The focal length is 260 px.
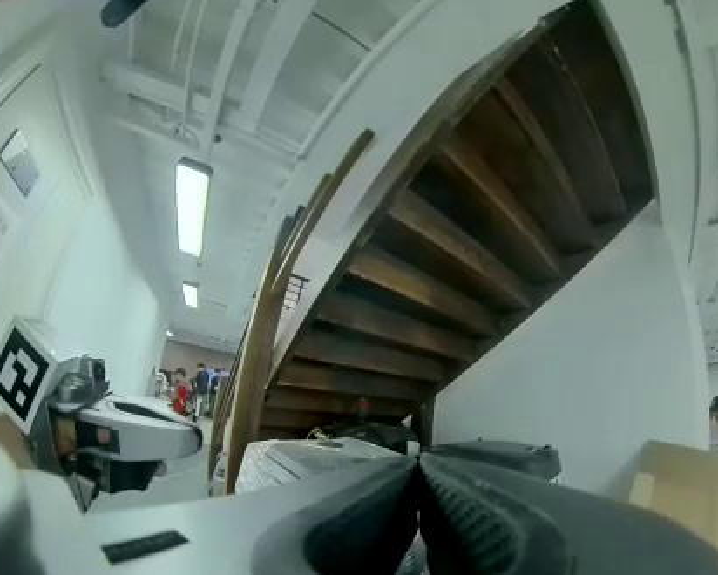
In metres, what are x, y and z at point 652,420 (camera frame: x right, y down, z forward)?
(1.411, 0.615, 0.665)

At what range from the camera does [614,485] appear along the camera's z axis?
683mm

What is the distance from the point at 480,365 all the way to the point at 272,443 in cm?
139.2

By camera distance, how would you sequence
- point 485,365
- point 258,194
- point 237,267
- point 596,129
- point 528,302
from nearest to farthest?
point 596,129 < point 528,302 < point 485,365 < point 258,194 < point 237,267

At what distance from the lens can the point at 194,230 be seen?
1826 millimetres

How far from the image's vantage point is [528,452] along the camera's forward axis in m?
0.876

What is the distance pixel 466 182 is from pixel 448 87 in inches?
13.53

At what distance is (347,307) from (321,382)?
58.3 cm

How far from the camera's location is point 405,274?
3.869ft

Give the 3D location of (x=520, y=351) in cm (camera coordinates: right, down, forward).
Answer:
(100.5, 38.5, 140.2)

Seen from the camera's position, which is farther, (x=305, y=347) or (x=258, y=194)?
(x=258, y=194)

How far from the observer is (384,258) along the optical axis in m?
1.130

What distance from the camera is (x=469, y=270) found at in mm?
1158

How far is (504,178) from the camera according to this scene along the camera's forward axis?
981 mm

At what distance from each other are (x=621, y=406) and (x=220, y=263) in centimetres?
382.6

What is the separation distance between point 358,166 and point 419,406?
1.773 metres

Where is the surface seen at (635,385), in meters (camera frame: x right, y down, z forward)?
(1.377, 0.459, 0.799)

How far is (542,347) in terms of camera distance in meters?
1.286

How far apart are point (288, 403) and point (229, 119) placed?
1562 mm

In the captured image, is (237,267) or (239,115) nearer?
(239,115)

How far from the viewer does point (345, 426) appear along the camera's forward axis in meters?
1.656

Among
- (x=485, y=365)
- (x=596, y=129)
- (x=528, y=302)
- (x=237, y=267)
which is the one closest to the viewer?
(x=596, y=129)

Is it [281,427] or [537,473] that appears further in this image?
[281,427]
